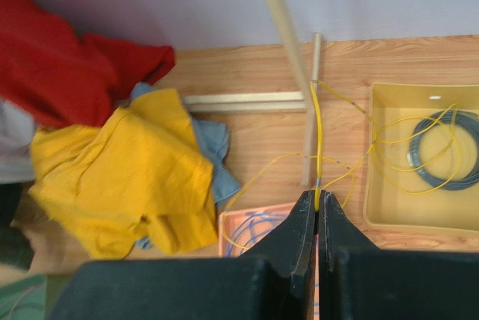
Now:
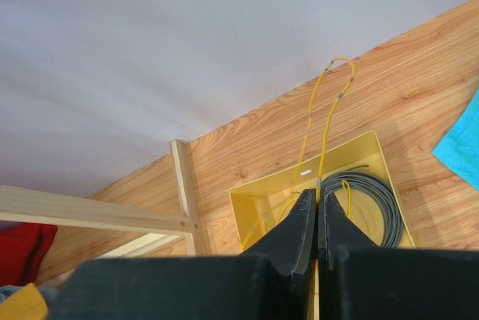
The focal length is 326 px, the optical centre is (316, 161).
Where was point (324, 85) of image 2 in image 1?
[461, 44]
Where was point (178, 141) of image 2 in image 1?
[321, 35]
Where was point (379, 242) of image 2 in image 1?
[466, 172]
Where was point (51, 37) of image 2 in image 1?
out of view
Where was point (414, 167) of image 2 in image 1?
out of view
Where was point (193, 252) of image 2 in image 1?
[309, 126]
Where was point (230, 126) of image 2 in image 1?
[367, 43]
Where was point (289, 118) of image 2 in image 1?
[423, 56]
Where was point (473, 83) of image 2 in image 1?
out of view
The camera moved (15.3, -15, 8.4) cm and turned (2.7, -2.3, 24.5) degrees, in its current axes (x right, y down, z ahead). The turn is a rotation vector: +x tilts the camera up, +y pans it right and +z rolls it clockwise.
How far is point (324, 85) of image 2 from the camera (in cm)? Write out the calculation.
Same point in image 1: (461, 44)
Lens distortion: small
Without the rotation = (461, 44) rotated by (-2.7, 2.3, -24.5) degrees = (415, 7)
Shift in x = 415 − 324 = 91 px
Pixels from centre = 415 − 316 = 99 px
Depth = (focal length × move right − pixels from centre × move ahead) / shift = (326 × 15.3 − 99 × 8.4) / 91 = (4987.8 − 831.6) / 91 = 4156.2 / 91 = 45.7 cm
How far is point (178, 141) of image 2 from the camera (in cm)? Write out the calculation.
Same point in image 1: (321, 35)
Lens distortion: small
Without the rotation = (321, 35) rotated by (-2.7, 2.3, -24.5) degrees = (285, 58)
Shift in x = 285 − 178 = 107 px
Pixels from centre = 285 − 316 = -31 px
Depth = (focal length × move right − pixels from centre × move ahead) / shift = (326 × 15.3 − (-31) × 8.4) / 107 = (4987.8 − (-260.4)) / 107 = 5248.2 / 107 = 49.0 cm
